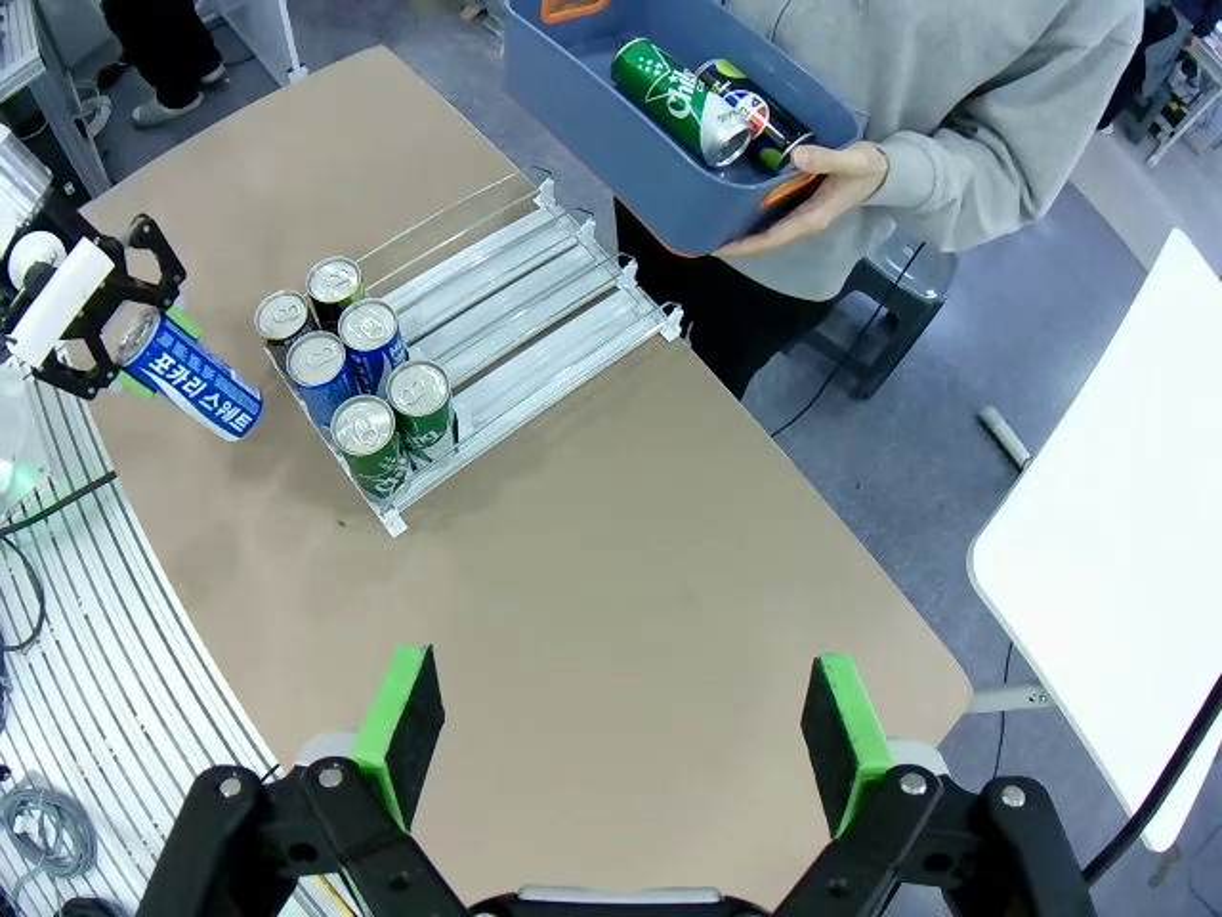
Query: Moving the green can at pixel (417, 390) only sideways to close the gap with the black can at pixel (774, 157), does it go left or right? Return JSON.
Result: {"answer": "right"}
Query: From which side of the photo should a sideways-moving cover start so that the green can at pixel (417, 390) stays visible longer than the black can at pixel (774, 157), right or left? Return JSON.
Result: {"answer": "right"}
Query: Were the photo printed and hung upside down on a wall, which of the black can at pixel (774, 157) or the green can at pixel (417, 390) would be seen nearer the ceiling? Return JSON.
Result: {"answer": "the green can"}
